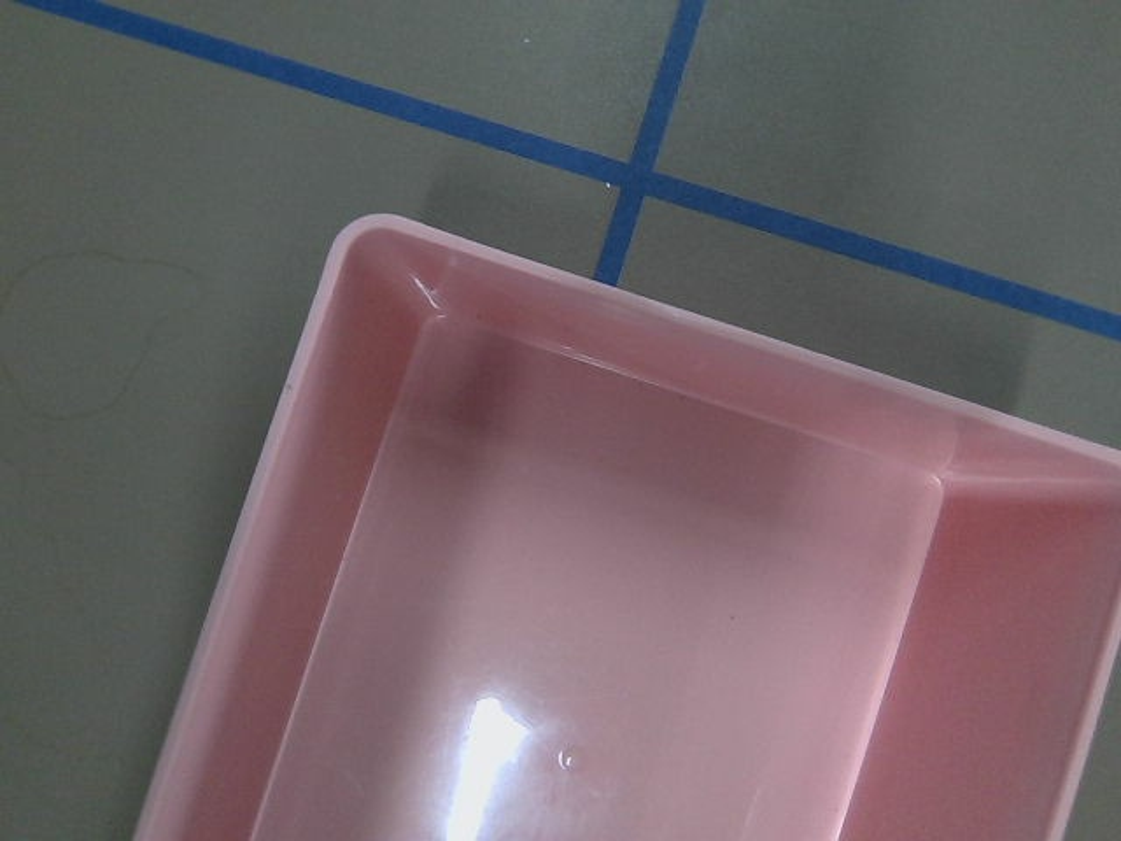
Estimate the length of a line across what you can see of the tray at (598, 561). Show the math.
Real span ≈ 24.5 cm
Edge pixels: (240, 519), (1074, 790)
Span in pixels = sqrt((1074 - 240)^2 + (790 - 519)^2) = 877 px
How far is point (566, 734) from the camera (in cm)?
32.2
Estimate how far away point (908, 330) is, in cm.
32.9
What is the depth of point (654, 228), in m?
0.328
